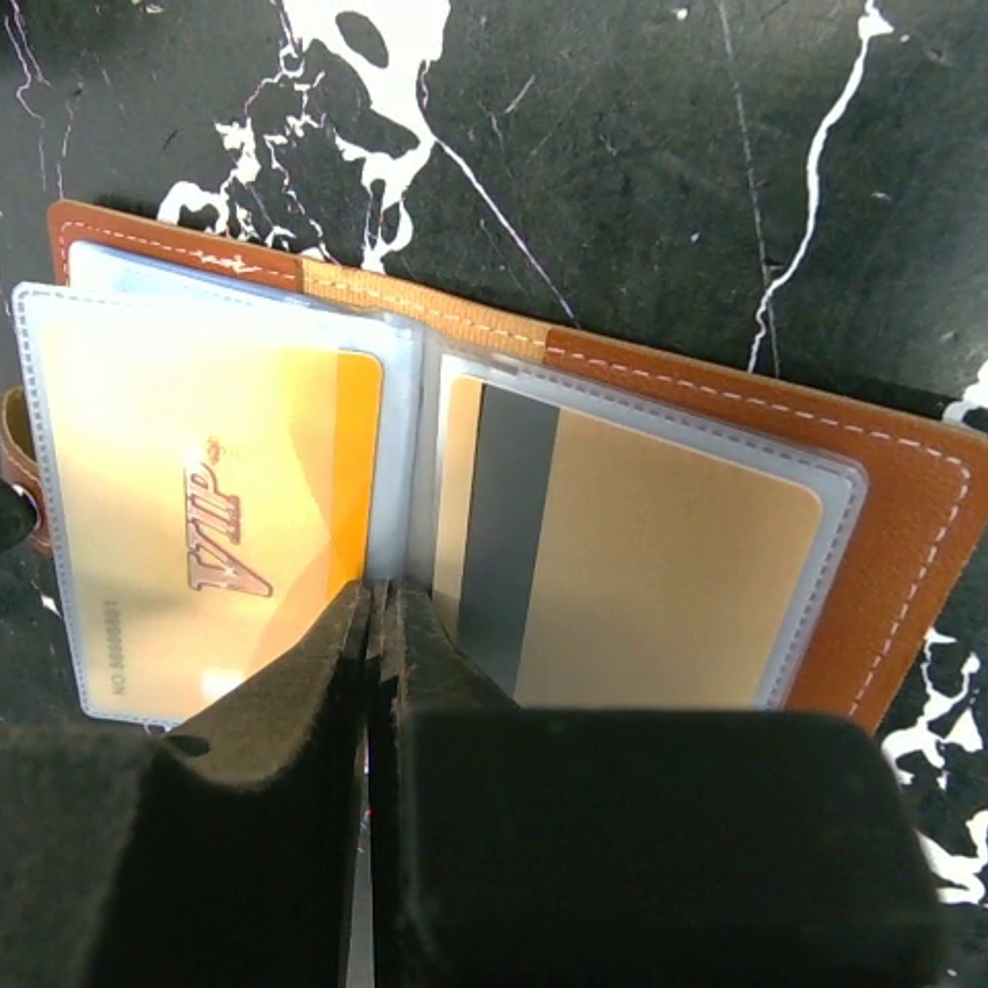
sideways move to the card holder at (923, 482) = right 2.7 in
